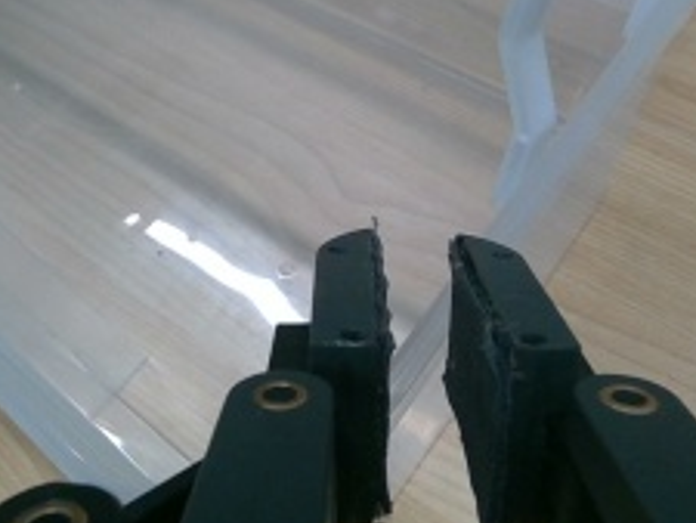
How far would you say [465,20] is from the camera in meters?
0.28

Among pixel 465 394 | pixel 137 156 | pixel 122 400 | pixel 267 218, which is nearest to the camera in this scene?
pixel 465 394

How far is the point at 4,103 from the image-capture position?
0.965 feet

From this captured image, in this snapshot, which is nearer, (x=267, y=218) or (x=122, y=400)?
(x=122, y=400)

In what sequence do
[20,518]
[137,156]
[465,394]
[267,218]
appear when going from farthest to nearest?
1. [137,156]
2. [267,218]
3. [465,394]
4. [20,518]

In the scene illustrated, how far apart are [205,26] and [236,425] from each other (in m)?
0.27

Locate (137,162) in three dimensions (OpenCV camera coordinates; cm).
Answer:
(-8.4, -4.0, 26.7)

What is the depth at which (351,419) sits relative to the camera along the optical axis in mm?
79

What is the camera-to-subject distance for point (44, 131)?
0.28 meters

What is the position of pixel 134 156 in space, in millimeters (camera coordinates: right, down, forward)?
(-86, -42, 269)

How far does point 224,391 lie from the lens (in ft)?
0.71

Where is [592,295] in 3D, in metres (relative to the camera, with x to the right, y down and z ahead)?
(0.079, 0.011, 0.217)

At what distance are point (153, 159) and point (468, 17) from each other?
14.4 cm

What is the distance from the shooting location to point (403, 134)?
0.26m

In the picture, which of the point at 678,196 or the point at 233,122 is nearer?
the point at 678,196

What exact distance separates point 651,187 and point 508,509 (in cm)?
18.4

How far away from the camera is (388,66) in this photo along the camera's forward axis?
0.27 m

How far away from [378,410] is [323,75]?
0.22 meters

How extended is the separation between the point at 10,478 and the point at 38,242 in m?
0.09

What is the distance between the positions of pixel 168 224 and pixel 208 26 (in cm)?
10.4

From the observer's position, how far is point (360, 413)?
79 millimetres

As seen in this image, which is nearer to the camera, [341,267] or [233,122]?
[341,267]

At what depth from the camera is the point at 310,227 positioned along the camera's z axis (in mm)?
242
